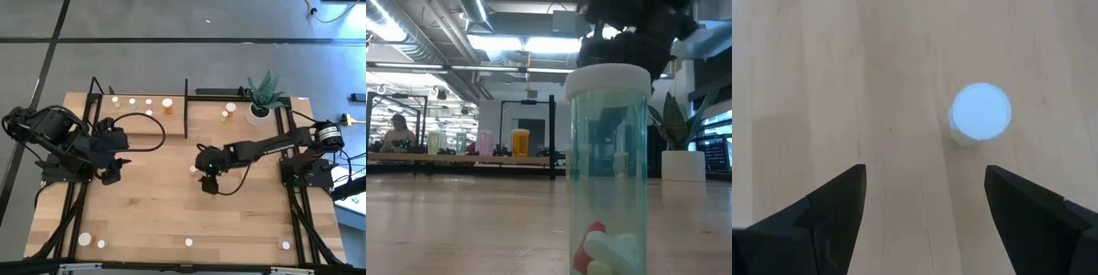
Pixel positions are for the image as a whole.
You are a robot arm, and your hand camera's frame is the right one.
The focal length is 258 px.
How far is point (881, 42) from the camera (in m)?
0.19
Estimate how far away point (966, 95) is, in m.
0.12
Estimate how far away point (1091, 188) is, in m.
0.16
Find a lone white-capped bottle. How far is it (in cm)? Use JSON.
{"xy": [979, 114], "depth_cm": 11.3}
